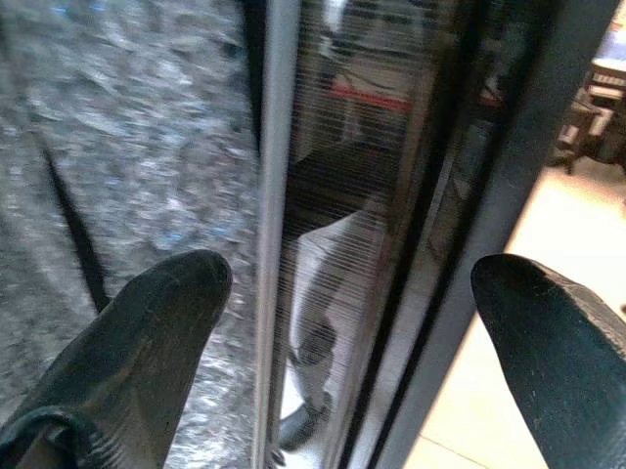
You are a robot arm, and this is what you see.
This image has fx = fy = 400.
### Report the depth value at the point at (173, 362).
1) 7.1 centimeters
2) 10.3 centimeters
1

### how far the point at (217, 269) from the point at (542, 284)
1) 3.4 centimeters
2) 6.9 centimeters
2

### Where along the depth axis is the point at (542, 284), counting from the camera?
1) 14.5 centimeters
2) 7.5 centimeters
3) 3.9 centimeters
2

